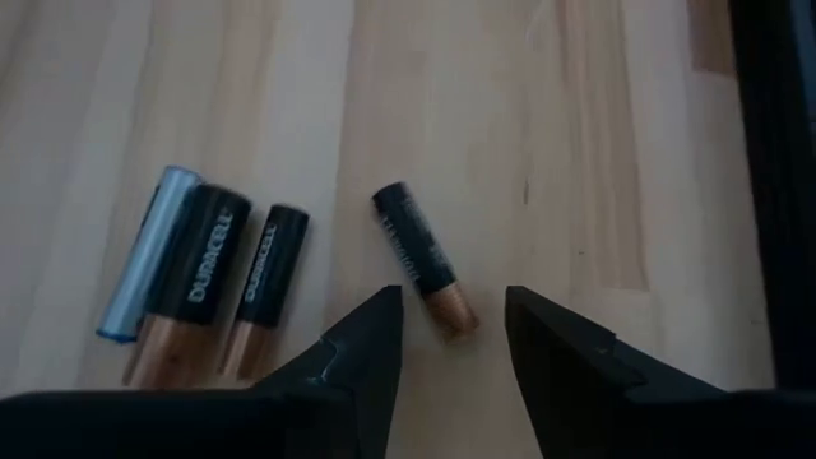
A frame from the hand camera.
Question: After rotating this photo by 180 degrees, is the silvery-blue battery at pixel (140, 279) to the left or right of the Duracell battery at pixel (421, 254)?
Answer: right

Question: Trading the positions of the Duracell battery at pixel (421, 254) and the silvery-blue battery at pixel (140, 279), which of them, the Duracell battery at pixel (421, 254) or the silvery-blue battery at pixel (140, 279), moves to the left?
Answer: the Duracell battery

